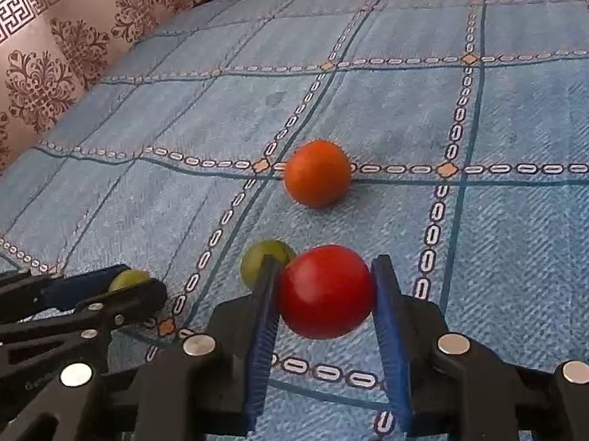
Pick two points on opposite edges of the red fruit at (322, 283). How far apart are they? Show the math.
Physical size: about 2.6 cm
Edges: (311, 249), (339, 336)
Apparent size = sqrt((339 - 311)^2 + (336 - 249)^2) = 91 px
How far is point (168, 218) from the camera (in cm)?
27.0
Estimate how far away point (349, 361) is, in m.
0.166
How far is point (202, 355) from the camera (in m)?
0.072
